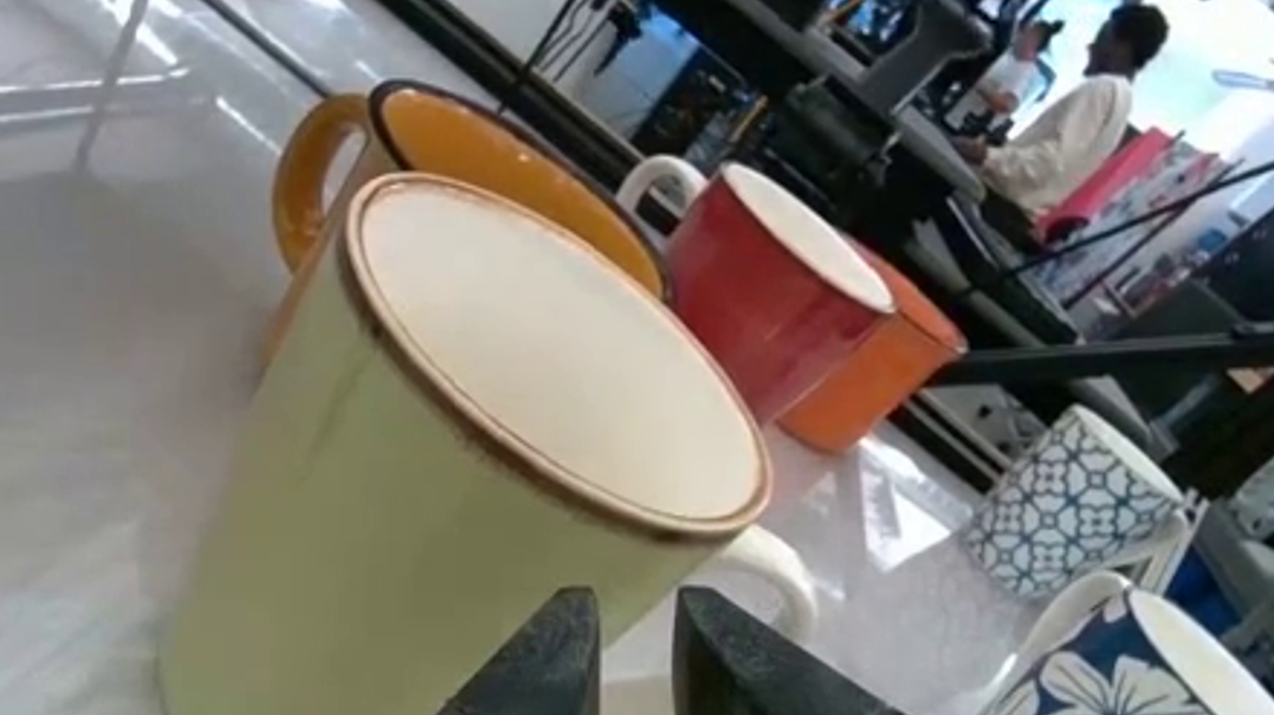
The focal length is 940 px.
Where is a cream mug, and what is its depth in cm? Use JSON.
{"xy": [473, 473], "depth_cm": 14.5}
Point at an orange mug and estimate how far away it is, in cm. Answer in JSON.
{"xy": [427, 134], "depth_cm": 30.9}
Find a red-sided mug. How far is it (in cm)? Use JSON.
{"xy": [783, 296], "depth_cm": 36.0}
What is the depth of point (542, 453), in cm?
14.5
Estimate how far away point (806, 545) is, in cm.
47.6
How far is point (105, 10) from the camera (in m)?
0.442
